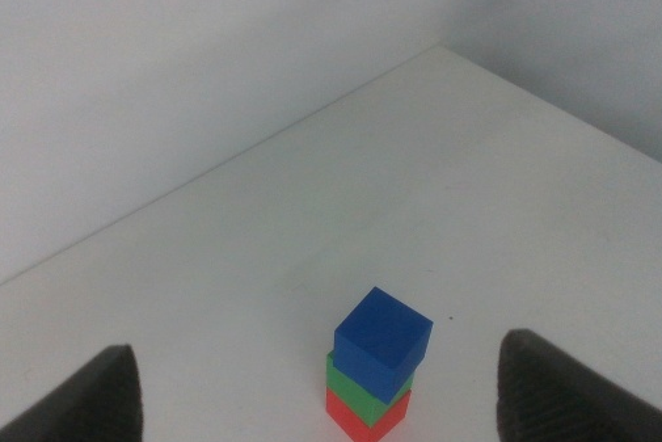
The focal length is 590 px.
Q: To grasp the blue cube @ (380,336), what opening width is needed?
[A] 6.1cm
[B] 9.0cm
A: [A] 6.1cm
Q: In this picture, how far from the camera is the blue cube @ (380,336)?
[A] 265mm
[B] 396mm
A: [B] 396mm
